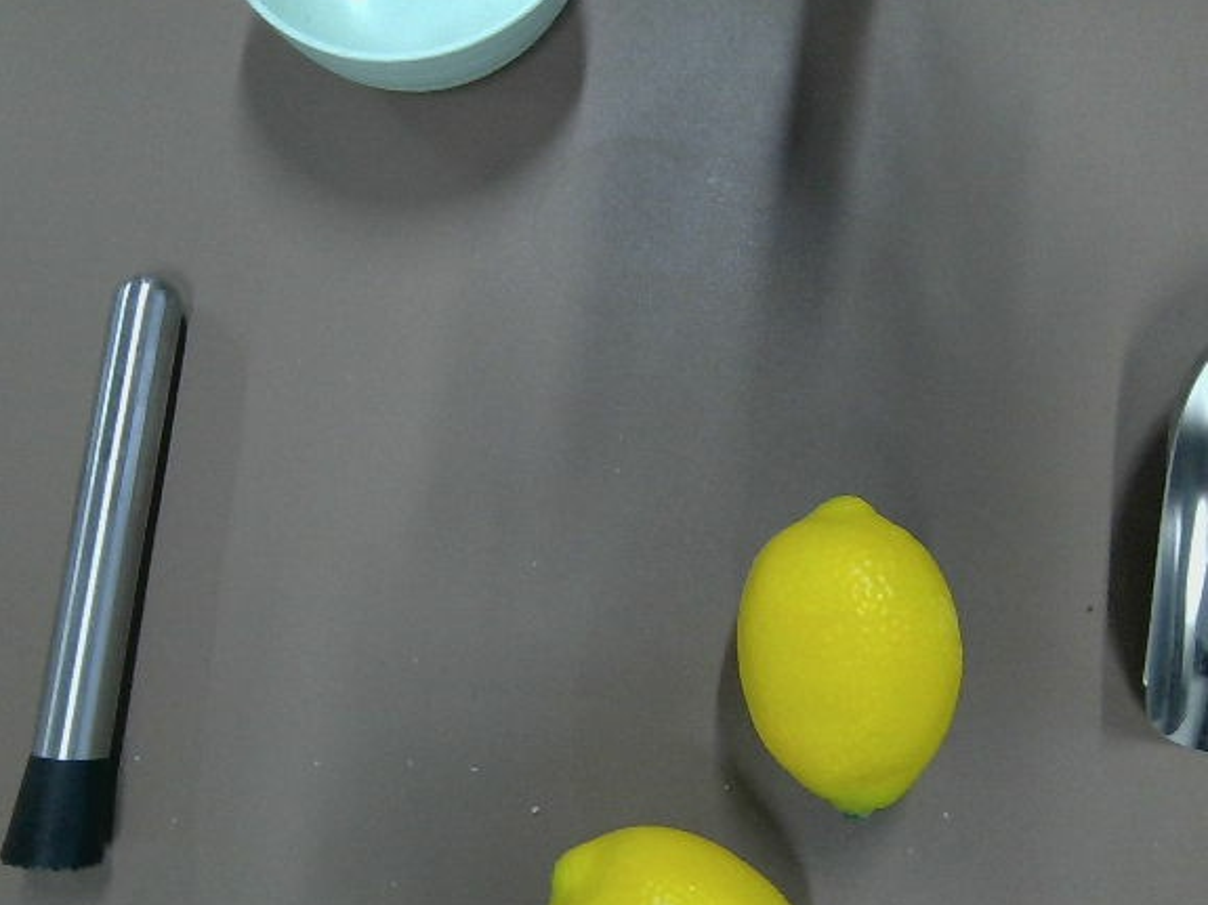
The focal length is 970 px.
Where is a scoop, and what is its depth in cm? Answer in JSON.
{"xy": [1177, 628], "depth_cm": 30.9}
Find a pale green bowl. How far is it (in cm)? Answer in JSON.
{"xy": [375, 22], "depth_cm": 37.5}
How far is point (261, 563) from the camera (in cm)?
35.2
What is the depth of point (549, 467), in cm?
34.8
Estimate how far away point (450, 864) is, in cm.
33.0
